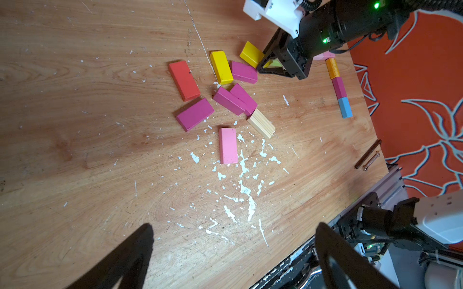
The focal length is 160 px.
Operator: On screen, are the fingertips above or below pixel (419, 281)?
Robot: The fingertips appear above pixel (419, 281) in the picture.
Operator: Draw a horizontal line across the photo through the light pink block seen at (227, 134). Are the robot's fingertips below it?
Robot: Yes.
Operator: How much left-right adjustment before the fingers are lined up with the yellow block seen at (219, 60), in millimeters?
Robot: About 27 millimetres to the left, I think.
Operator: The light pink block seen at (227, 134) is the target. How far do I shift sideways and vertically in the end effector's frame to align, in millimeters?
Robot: Shift 11 millimetres to the left and 35 millimetres down.
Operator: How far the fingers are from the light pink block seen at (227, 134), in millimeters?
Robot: roughly 206 millimetres
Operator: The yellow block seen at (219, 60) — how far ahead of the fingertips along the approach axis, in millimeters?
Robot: 278 millimetres along the approach axis.
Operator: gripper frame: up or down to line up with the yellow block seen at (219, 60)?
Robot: In the gripper frame, the vertical direction toward the yellow block seen at (219, 60) is up.
